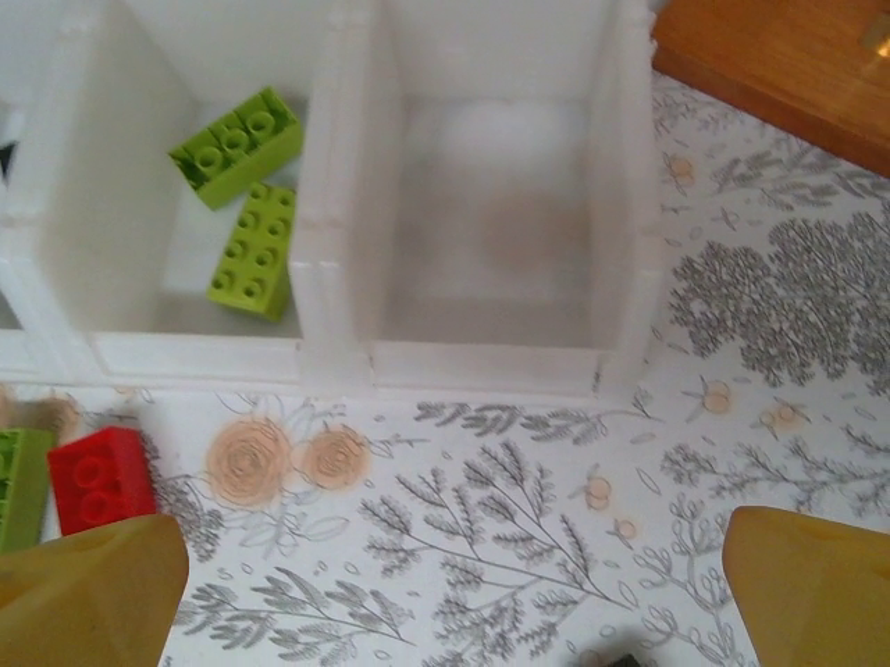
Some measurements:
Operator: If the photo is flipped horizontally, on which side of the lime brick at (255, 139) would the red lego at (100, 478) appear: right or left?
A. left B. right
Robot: B
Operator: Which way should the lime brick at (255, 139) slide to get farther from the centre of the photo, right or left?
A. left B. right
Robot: A
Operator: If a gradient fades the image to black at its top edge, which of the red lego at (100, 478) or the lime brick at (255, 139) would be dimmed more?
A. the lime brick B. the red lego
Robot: A
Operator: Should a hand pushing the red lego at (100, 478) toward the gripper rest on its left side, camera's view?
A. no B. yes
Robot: B
